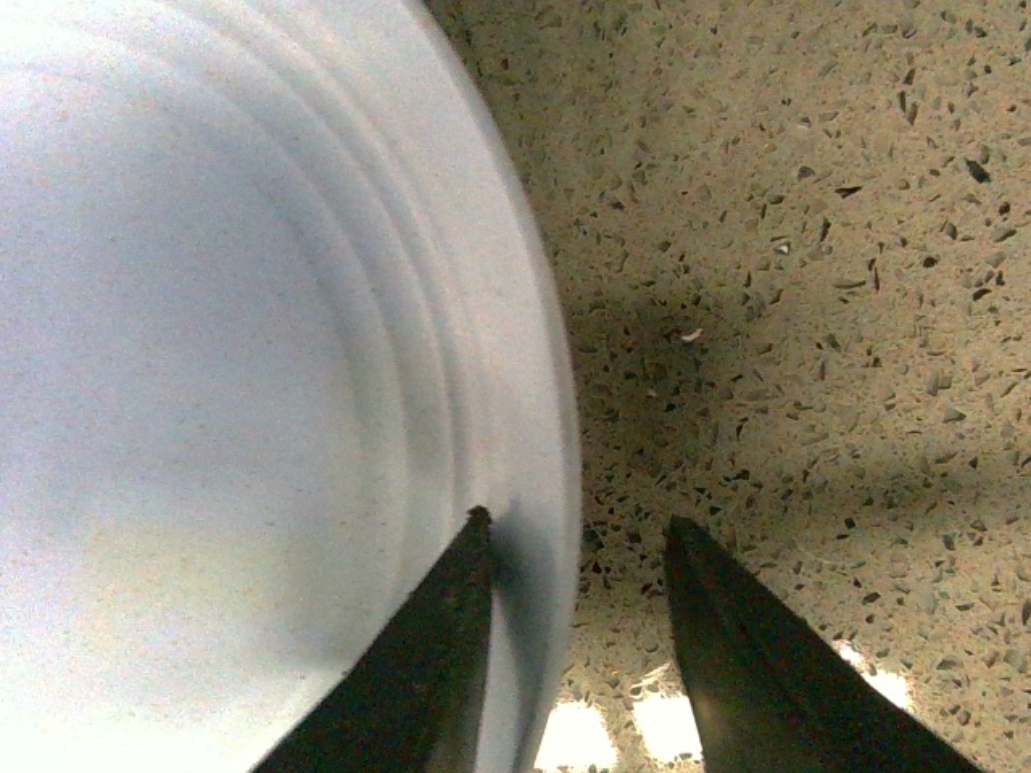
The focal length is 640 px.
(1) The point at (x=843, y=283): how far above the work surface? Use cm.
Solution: Its height is 0.0 centimeters.
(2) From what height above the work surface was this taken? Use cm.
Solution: It's 11.3 centimeters up.
